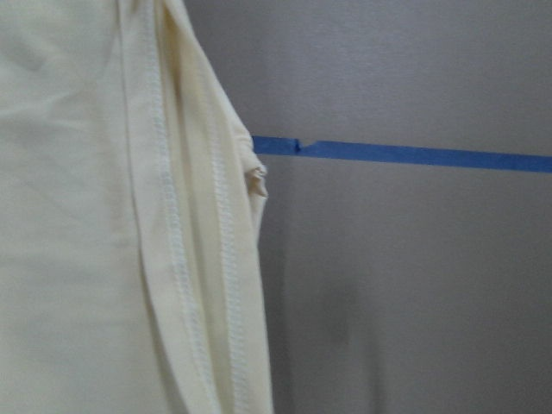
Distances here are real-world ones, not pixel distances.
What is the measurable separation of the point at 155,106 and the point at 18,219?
86 millimetres

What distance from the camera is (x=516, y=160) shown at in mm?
233

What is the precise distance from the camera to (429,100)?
9.25 inches

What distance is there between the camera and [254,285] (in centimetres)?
19.3

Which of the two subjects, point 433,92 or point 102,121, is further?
point 433,92

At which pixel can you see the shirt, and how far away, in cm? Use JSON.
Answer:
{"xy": [78, 216], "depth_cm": 19.6}

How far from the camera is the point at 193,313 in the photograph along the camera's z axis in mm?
192

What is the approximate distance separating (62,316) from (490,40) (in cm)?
28.6

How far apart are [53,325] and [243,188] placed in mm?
111

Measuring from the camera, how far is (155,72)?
20.9 cm

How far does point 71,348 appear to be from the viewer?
18.6 centimetres

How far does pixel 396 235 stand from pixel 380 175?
0.035 metres

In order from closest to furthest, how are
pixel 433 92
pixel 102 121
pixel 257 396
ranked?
pixel 257 396, pixel 102 121, pixel 433 92

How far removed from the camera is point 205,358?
0.191m

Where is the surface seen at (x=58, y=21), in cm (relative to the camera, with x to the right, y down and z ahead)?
(-11.6, -9.8, 21.1)

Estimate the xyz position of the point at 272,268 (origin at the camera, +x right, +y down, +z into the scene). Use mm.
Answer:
(-3, 33, 209)

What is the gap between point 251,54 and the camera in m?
0.229

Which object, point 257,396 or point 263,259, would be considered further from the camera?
point 263,259
